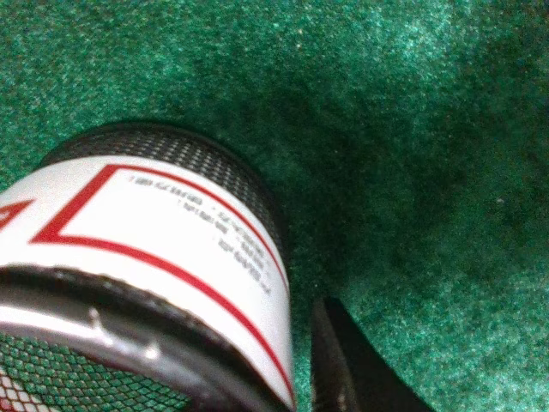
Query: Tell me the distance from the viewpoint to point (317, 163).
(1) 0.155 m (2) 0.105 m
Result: (1) 0.155 m
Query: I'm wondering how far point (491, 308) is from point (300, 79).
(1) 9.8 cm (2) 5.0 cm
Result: (1) 9.8 cm
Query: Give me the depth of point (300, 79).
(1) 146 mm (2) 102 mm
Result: (1) 146 mm
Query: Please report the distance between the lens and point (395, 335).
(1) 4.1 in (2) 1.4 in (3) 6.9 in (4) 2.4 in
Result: (3) 6.9 in
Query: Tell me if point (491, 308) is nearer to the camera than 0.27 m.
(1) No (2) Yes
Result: (2) Yes
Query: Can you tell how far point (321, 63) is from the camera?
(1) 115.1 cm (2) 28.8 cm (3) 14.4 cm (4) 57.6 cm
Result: (3) 14.4 cm
